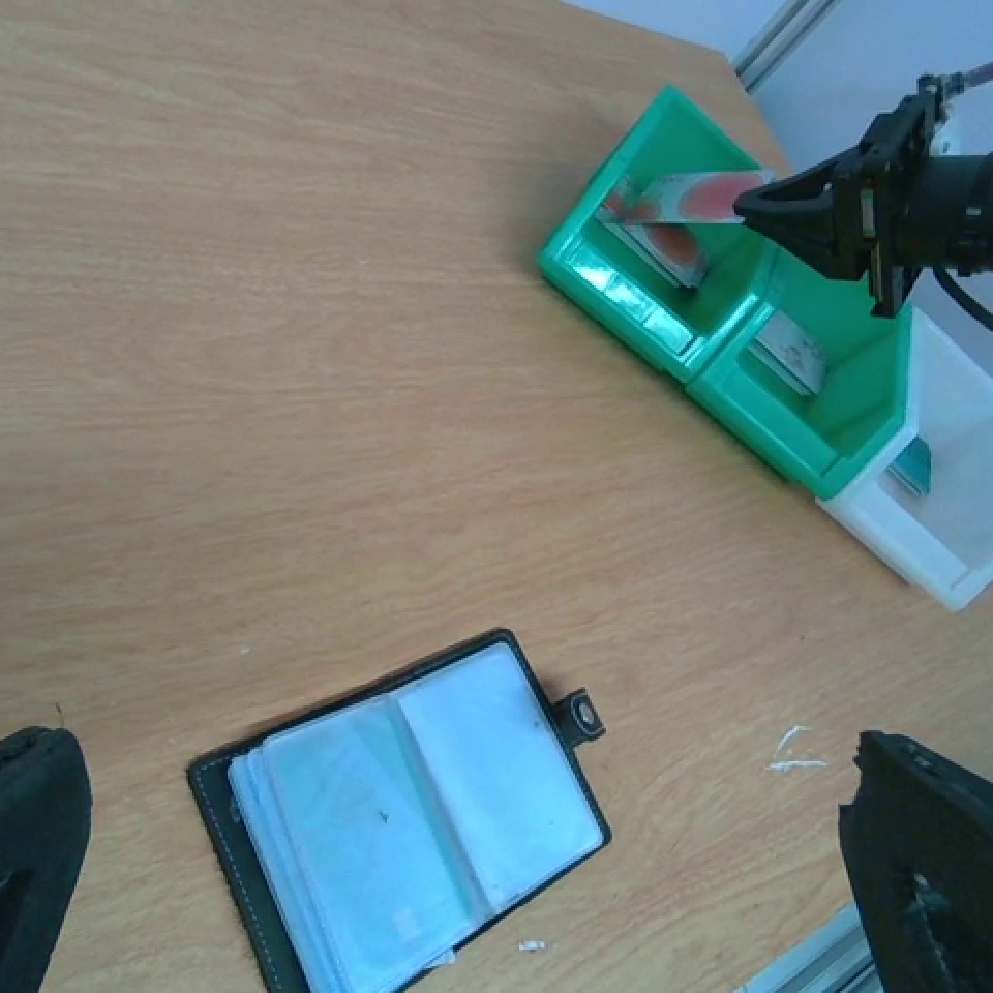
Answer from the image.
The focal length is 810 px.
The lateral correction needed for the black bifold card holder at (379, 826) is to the left.
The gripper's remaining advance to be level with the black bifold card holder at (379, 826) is 14 centimetres.
